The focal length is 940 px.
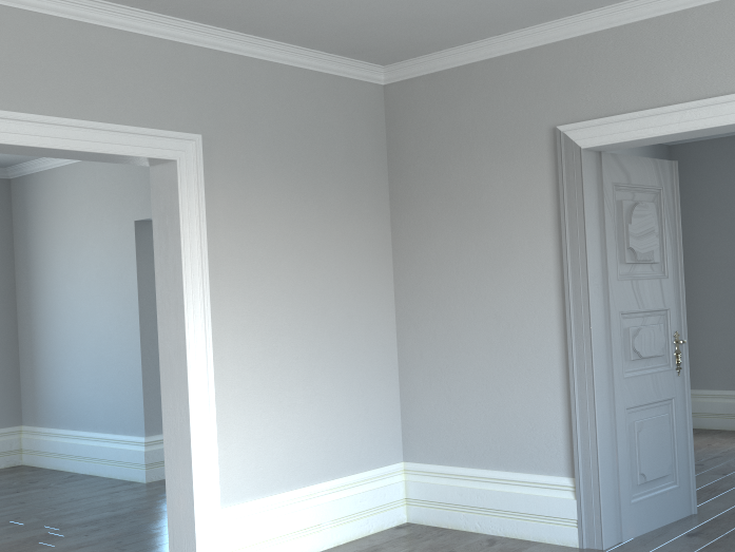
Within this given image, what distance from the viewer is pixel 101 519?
6210mm

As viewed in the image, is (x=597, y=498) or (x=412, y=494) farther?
(x=412, y=494)

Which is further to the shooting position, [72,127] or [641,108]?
[641,108]

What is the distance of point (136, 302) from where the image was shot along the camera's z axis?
297 inches

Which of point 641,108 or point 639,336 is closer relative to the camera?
point 641,108

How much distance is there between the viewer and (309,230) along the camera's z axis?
17.1ft

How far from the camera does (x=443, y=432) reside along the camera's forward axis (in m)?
5.45

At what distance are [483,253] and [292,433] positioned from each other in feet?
4.74

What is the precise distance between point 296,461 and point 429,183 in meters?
1.77

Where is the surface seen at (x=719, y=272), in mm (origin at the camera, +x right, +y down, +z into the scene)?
(3206, -29, 8368)

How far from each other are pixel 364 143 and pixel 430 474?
200cm

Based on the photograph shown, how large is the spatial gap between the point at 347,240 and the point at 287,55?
1082mm

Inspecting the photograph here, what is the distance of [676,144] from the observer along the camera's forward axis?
8.63 m

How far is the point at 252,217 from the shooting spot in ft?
16.1

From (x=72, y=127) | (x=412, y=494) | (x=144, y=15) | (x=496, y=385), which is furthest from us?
(x=412, y=494)

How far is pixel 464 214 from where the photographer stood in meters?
5.32

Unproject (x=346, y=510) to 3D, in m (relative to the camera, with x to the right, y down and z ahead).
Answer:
(-0.12, 1.31, 5.23)

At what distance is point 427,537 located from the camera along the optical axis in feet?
17.1

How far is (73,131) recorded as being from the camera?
4.16 m

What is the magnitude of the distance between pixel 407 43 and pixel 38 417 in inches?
212

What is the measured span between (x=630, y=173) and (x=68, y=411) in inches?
215

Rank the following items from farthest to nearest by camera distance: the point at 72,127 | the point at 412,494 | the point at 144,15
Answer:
1. the point at 412,494
2. the point at 144,15
3. the point at 72,127

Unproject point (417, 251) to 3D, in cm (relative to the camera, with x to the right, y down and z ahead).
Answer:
(30, -14, 557)
